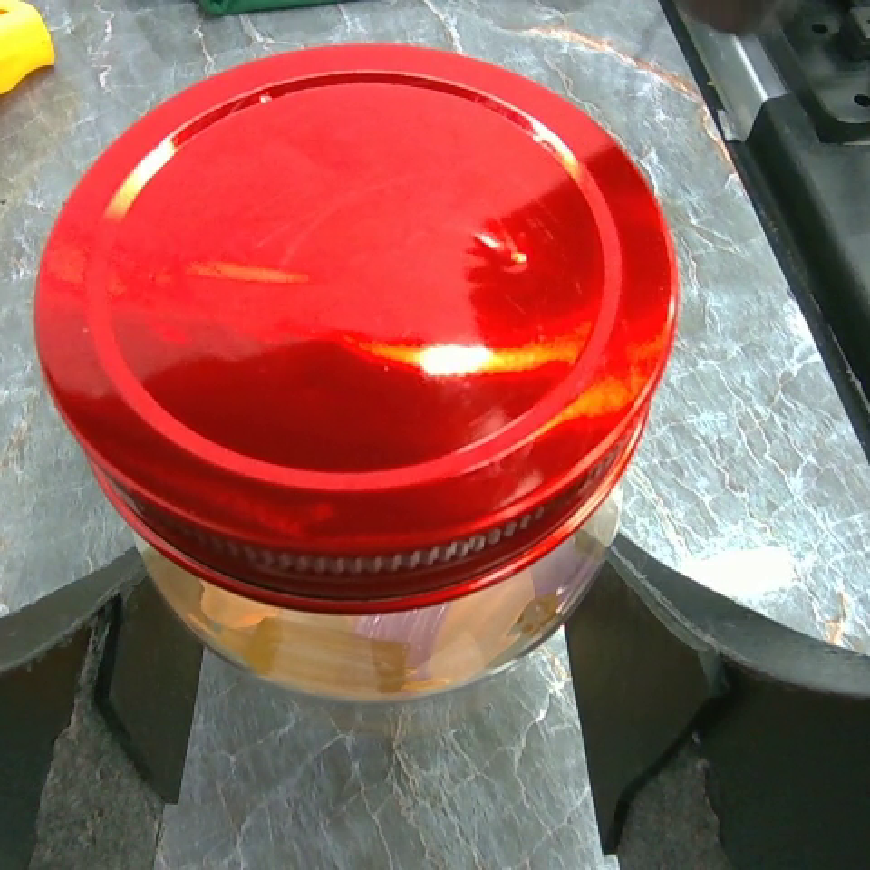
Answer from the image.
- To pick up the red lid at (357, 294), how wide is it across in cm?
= 5.9
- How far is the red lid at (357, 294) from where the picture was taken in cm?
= 6.7
